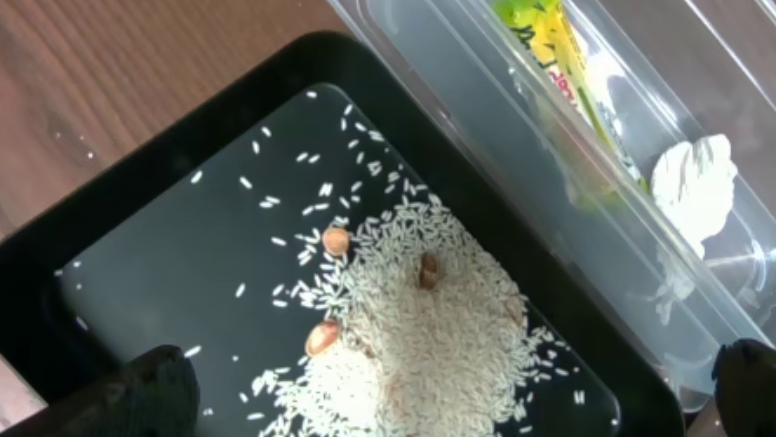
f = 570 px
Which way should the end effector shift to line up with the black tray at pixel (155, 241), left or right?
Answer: I'm going with left.
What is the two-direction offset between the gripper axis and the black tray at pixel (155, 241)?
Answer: The gripper should go 5.5 in left and 2.7 in down.
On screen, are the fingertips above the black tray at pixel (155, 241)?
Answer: No.
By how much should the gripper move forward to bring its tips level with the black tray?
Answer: 6.0 in.
